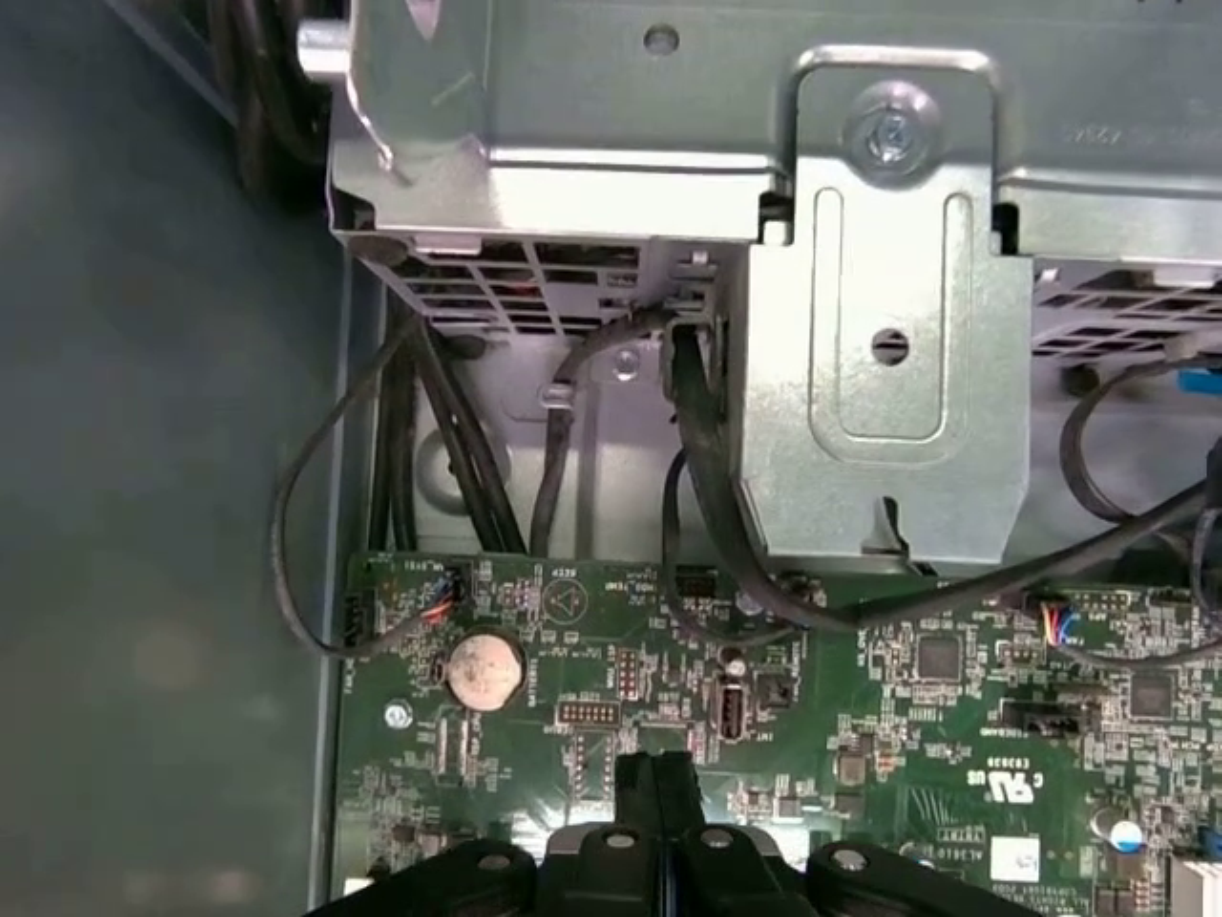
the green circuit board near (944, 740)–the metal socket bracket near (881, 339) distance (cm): 13
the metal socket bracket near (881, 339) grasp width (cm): 5
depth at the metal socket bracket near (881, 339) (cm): 13
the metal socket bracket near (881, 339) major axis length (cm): 8
